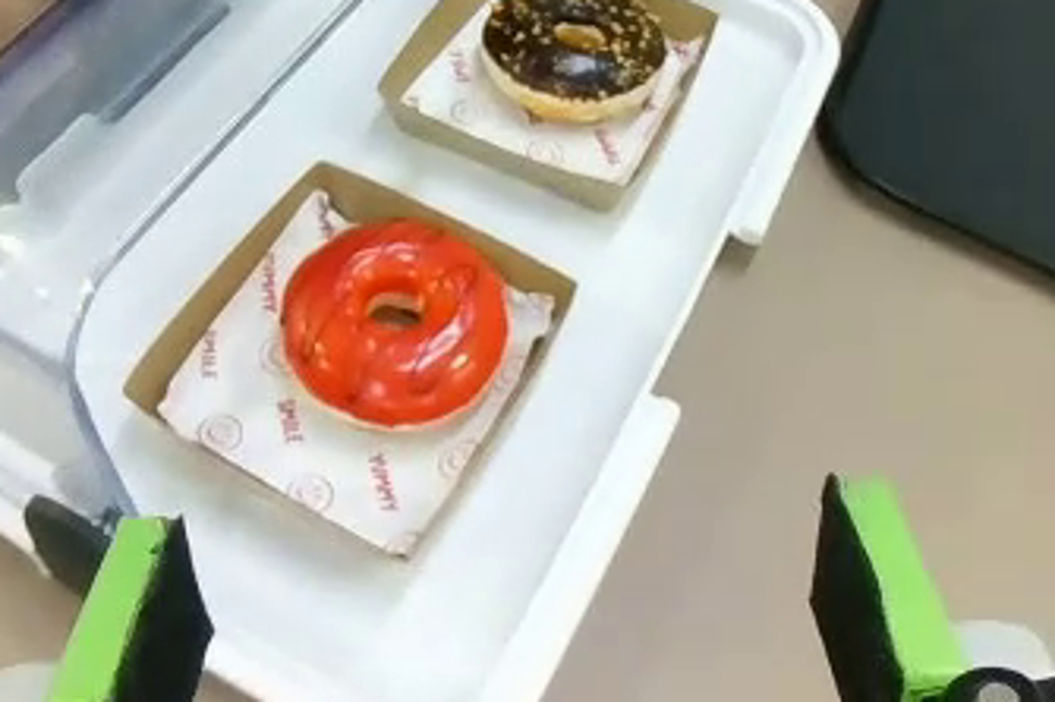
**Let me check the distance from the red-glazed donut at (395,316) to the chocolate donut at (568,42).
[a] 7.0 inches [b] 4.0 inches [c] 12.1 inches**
a

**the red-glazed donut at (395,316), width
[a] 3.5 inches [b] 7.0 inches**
a

